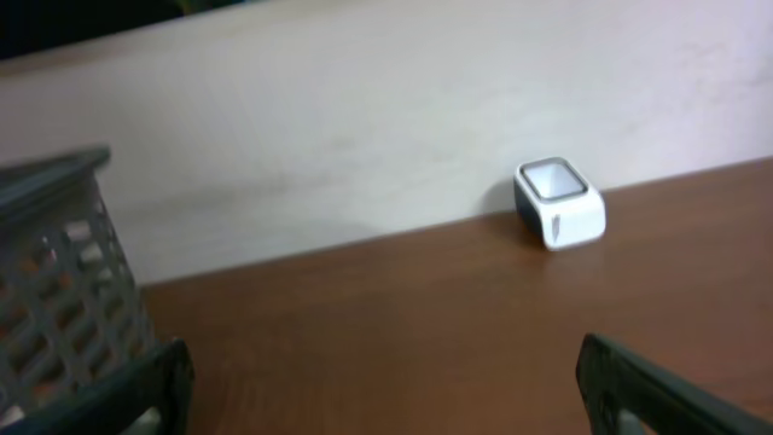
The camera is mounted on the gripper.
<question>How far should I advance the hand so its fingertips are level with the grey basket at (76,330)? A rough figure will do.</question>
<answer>About 13 cm.</answer>
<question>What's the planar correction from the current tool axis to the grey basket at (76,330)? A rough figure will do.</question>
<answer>21 cm to the left; 11 cm down.</answer>
